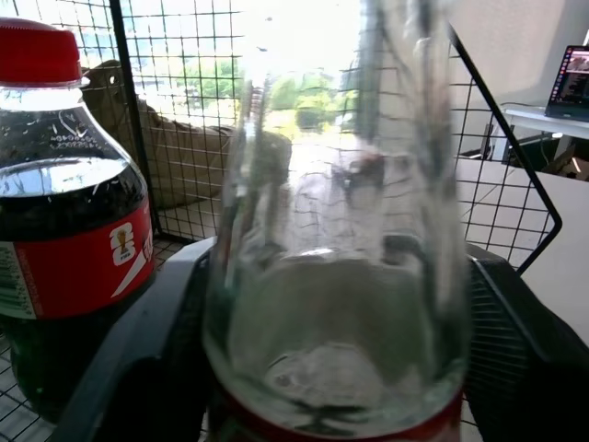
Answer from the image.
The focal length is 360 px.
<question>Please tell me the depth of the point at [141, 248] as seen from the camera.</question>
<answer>Maybe 6 in.</answer>
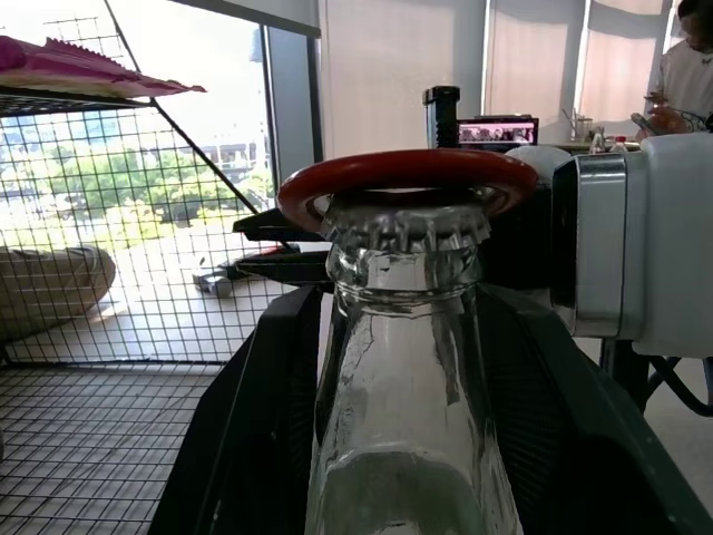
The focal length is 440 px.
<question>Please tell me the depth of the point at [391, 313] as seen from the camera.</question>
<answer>Maybe 3 in.</answer>
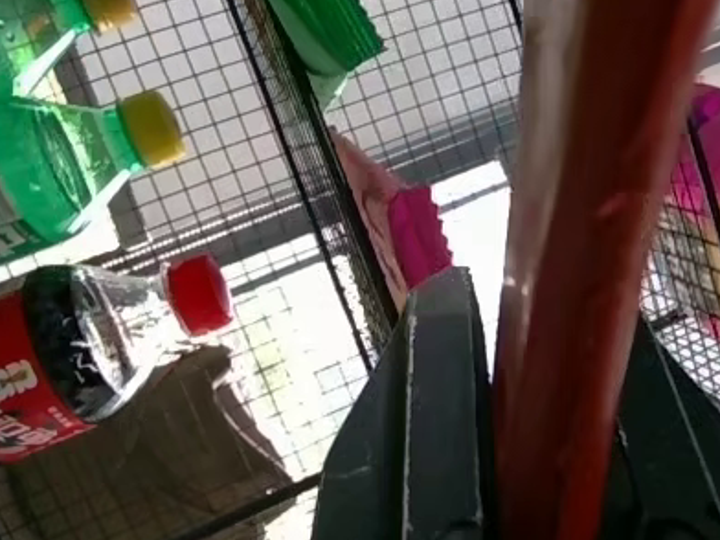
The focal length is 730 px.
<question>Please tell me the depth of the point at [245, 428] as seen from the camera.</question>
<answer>Maybe 17 in.</answer>
